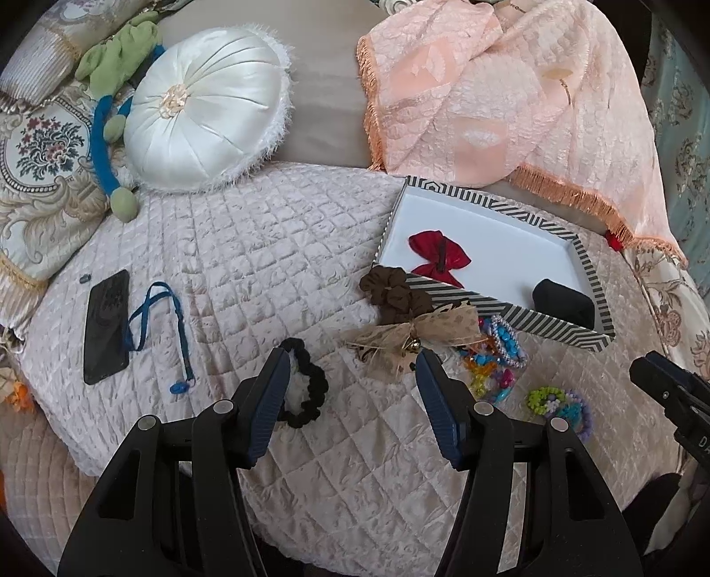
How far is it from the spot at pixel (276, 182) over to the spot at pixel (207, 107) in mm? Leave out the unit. 199
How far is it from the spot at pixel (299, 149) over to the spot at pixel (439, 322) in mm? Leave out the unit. 505
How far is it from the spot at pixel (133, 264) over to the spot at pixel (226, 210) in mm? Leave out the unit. 172
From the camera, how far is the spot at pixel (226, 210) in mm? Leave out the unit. 392
